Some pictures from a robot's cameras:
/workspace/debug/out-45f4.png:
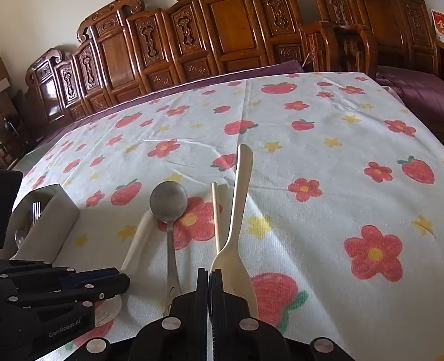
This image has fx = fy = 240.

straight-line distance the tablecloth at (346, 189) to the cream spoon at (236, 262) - 15.0 centimetres
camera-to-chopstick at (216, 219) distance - 22.4 centimetres
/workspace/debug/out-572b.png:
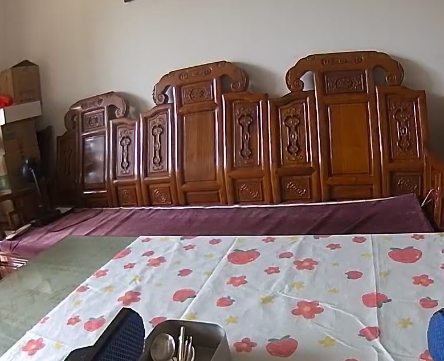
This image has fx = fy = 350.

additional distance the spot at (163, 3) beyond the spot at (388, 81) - 36.0 centimetres
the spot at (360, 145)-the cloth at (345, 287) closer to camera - The cloth at (345, 287)
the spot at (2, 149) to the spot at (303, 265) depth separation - 109.2 centimetres
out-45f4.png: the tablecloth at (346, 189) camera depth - 22.0 centimetres
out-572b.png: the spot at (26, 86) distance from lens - 205.3 centimetres
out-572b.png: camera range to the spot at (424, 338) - 43.1 centimetres
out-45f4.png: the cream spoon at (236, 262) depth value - 13.8 centimetres
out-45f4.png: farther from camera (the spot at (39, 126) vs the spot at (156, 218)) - The spot at (39, 126)
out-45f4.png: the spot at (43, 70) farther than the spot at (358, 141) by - 103.6 centimetres
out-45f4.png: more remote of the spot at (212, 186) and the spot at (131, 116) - The spot at (131, 116)
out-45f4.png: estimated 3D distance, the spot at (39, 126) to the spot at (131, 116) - 163.1 centimetres
